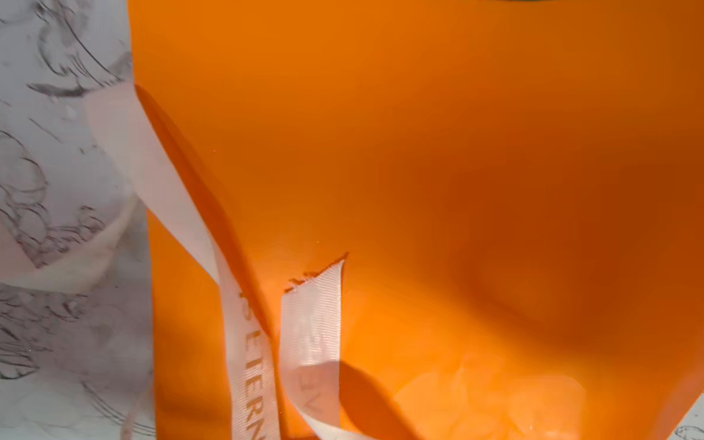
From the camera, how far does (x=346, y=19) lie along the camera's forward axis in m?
0.146

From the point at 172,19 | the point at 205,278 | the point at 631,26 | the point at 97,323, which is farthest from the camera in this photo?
the point at 97,323

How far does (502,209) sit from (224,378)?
0.136 m

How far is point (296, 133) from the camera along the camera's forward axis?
0.510 ft

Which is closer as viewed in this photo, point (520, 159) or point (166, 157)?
point (520, 159)

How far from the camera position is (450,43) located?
0.141 m

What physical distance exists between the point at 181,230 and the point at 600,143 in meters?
0.157

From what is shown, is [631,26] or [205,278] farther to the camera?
[205,278]

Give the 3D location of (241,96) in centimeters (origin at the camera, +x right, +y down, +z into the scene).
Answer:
(-3.7, -4.0, 15.6)

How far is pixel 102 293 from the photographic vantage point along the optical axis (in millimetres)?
228

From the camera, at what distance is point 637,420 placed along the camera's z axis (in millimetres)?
130

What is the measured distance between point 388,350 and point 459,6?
0.121 metres

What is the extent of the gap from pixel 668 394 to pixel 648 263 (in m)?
0.052

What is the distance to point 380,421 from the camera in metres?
0.159

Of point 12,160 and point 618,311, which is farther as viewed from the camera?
point 12,160

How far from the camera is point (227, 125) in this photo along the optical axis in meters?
0.159

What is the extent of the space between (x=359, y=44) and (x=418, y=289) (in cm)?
8.5

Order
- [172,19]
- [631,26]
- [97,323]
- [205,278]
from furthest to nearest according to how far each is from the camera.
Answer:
[97,323], [205,278], [172,19], [631,26]

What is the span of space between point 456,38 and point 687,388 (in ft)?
0.502

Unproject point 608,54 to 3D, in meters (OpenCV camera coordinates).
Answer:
(0.084, -0.051, 0.124)

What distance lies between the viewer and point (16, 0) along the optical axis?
235mm

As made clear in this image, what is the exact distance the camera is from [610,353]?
0.129 m

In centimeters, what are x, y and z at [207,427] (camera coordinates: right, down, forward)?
(-6.4, 8.9, 18.8)
